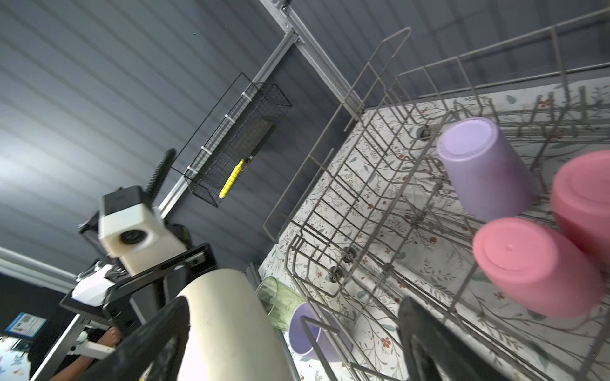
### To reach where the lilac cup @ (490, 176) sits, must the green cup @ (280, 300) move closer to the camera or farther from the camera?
closer

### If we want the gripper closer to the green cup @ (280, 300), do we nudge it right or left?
left

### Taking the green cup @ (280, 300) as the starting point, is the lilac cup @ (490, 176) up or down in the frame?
up

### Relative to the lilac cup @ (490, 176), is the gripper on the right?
no

